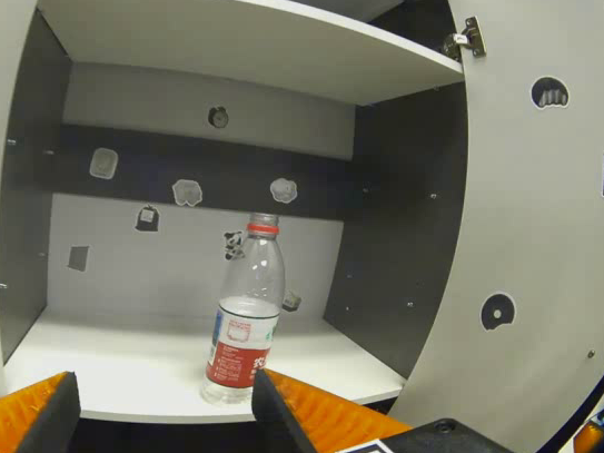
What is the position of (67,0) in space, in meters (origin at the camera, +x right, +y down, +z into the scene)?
(-0.208, -0.264, 0.230)

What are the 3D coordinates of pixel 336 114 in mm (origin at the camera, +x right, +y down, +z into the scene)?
(75, -226, 628)

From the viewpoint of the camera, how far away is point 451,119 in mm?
430

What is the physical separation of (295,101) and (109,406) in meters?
0.574

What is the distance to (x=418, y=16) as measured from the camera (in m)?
0.437

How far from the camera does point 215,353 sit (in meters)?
0.325

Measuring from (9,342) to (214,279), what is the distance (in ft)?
1.148

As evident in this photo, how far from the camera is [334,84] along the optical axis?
51.4 centimetres

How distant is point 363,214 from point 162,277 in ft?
1.166

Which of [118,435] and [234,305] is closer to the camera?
[234,305]

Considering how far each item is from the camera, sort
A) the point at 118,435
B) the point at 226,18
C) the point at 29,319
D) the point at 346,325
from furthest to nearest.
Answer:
the point at 346,325 → the point at 118,435 → the point at 29,319 → the point at 226,18

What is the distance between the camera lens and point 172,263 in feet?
1.776

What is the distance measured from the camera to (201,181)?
0.540 meters

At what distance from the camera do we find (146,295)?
1.741 feet

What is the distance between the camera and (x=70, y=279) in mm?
470

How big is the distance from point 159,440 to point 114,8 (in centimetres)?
67.7

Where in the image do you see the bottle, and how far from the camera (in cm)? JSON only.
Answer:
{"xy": [246, 311], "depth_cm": 31.2}

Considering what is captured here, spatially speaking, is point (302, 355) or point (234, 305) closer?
point (234, 305)
